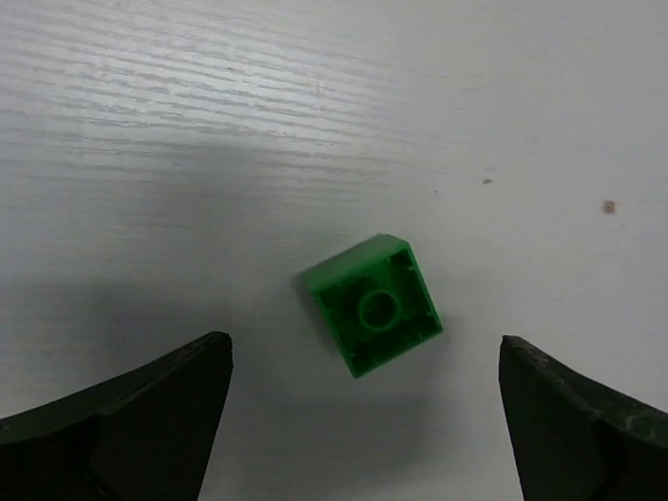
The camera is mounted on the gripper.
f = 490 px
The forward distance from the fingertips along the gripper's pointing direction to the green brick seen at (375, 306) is 1.0cm.
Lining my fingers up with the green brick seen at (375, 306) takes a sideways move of 0.4cm right.
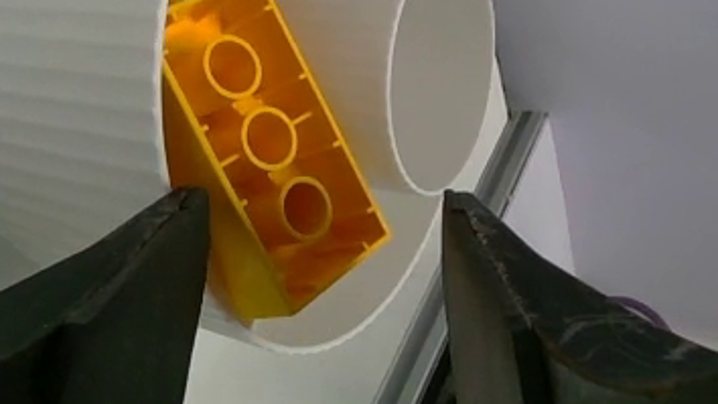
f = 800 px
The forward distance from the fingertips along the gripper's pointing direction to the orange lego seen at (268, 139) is 1.8cm.
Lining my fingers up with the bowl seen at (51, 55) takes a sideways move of 5.3cm left.
